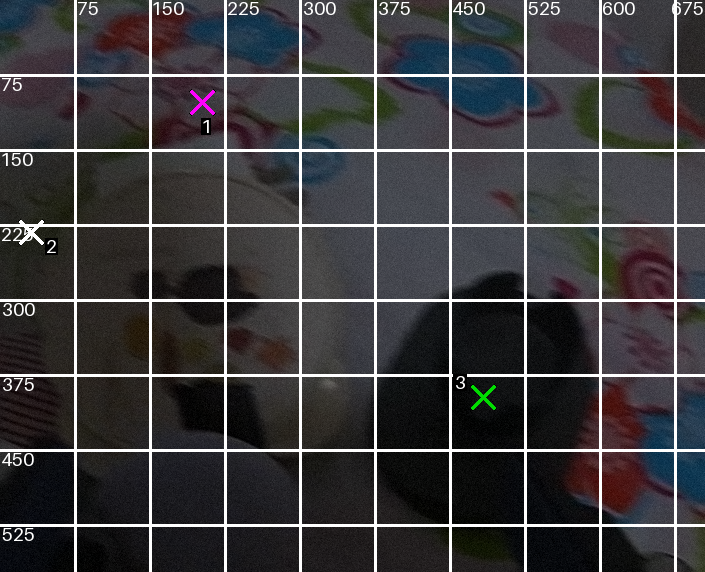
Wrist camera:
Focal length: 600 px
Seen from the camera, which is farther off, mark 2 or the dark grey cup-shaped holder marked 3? Between mark 2 and the dark grey cup-shaped holder marked 3, the more distant from the lens is mark 2.
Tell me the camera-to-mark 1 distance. The estimated depth of mark 1 from the camera is 23.5 centimetres.
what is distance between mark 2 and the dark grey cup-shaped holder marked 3 The actual distance between mark 2 and the dark grey cup-shaped holder marked 3 is close to 15.1 centimetres.
